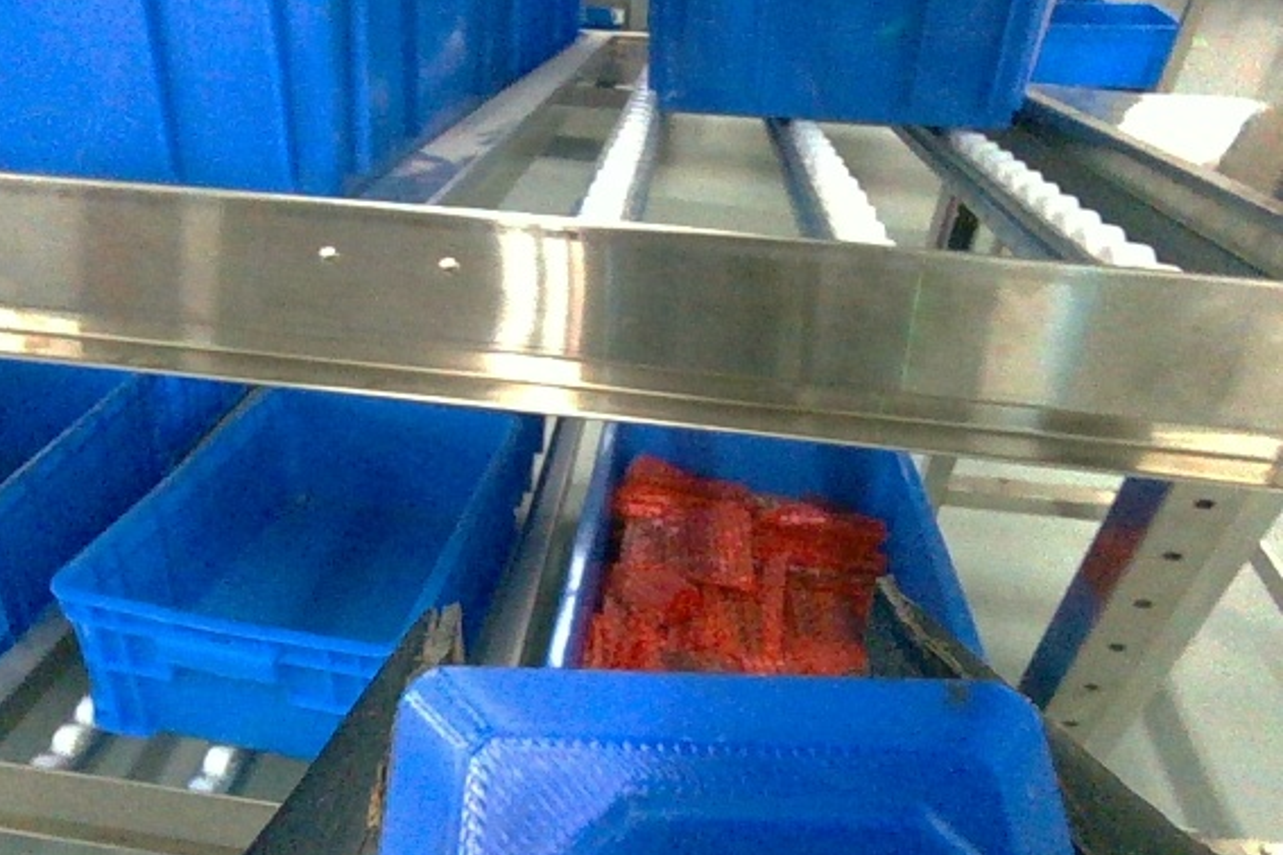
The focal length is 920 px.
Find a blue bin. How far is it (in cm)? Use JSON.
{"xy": [596, 815], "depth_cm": 5.9}
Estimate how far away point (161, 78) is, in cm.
44.4
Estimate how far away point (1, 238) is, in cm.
44.2
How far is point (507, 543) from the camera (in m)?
1.067
